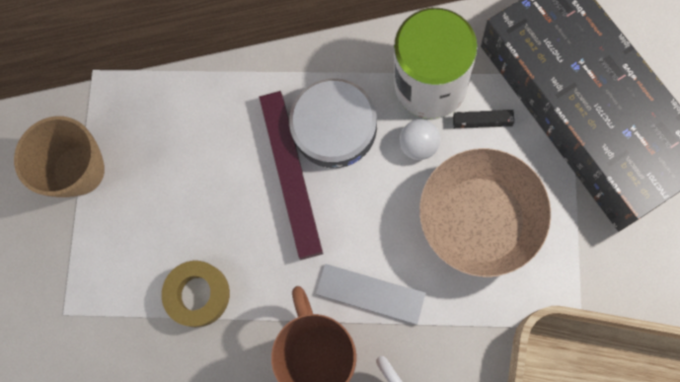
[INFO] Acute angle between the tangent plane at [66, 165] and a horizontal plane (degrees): 0
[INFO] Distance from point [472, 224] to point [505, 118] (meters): 0.109
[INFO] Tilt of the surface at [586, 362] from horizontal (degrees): 0
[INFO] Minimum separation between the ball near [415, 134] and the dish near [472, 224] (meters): 0.023
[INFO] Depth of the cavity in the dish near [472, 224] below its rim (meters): 0.045
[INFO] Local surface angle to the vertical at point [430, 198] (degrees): 23
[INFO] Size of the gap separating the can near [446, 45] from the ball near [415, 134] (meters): 0.008
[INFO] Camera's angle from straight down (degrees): 13
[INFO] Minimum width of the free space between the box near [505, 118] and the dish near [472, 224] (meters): 0.042
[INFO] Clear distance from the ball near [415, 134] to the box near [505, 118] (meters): 0.018
